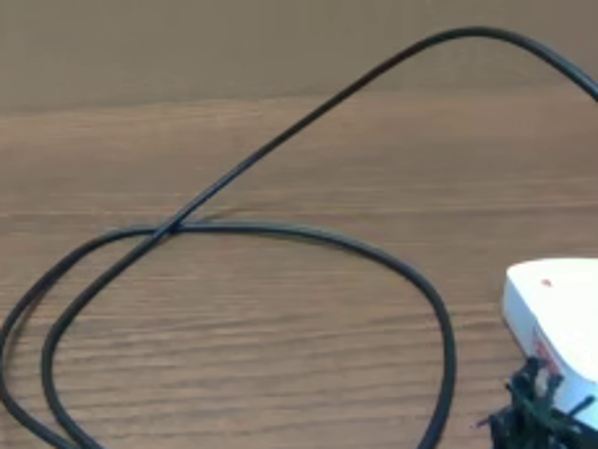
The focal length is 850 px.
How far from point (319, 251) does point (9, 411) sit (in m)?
0.186

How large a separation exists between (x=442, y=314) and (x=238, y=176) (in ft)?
0.542

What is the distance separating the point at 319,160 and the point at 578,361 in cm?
25.6

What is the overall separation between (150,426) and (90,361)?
0.164 ft

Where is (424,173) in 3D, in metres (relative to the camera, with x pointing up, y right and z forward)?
(0.032, 0.071, 0.542)

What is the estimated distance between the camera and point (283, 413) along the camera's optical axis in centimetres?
36.9

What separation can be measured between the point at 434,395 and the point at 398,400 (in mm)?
15

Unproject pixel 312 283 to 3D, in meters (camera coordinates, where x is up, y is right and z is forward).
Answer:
(-0.029, 0.004, 0.445)

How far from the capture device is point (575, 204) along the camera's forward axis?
512mm

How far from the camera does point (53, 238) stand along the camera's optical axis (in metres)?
0.473

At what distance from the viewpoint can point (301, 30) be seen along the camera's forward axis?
2.027 ft

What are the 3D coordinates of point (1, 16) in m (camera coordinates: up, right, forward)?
(0.151, -0.214, 0.581)

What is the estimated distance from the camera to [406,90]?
0.648 m

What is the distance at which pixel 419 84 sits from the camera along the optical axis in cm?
64.9

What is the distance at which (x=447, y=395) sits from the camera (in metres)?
0.380

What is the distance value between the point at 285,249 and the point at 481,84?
25.5cm

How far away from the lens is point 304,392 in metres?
0.378

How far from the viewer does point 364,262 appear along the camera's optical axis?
0.462 metres
